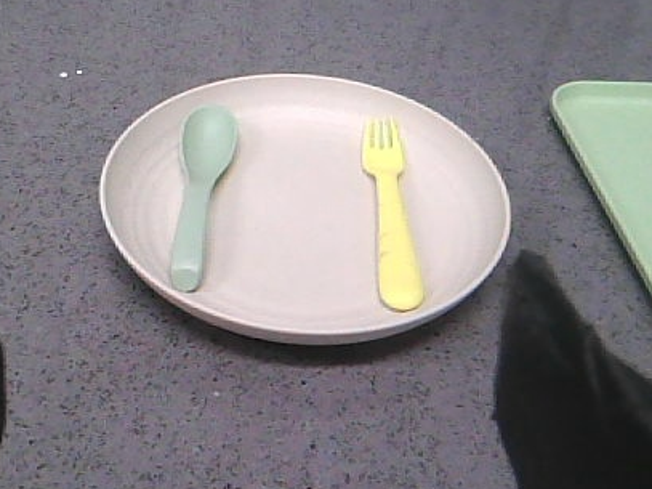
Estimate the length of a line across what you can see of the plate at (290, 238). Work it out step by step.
Actual span ≈ 22.0 cm
Edge pixels: (100, 190), (508, 228)
Apparent span = √((508 - 100)² + (228 - 190)²) = 410 px
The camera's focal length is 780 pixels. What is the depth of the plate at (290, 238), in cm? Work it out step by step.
Depth = focal length · actual span / apparent span = 780 · 22.0 / 410 = 41.9 cm
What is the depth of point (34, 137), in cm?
51.9
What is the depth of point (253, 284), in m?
0.42
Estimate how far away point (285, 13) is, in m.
0.68
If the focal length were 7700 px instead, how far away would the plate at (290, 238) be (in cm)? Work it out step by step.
Depth = focal length · actual span / apparent span = 7700 · 22.0 / 410 = 413.2 cm
